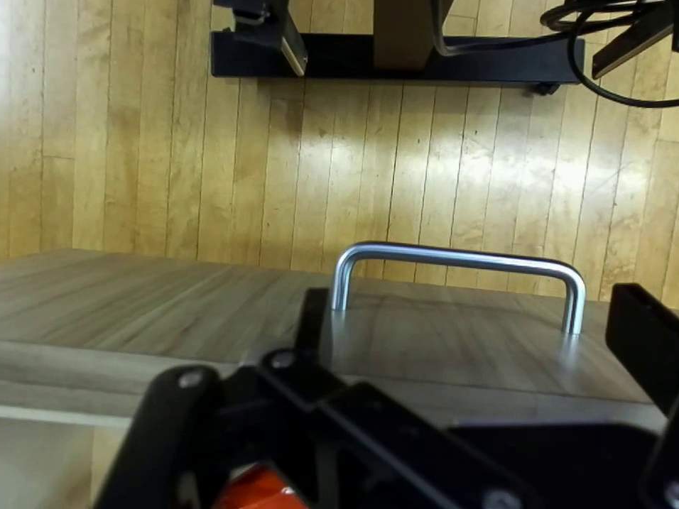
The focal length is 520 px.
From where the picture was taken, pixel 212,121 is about 94 cm away.
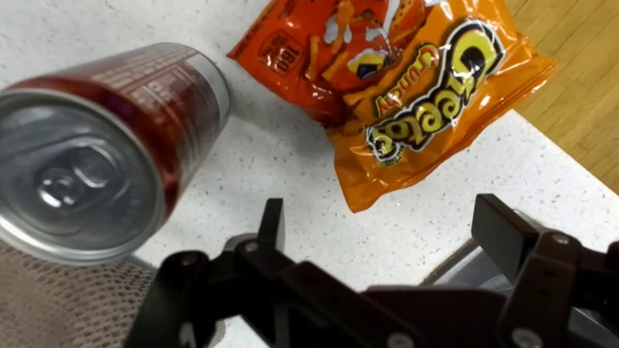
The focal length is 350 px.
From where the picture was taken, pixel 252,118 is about 20 cm away.
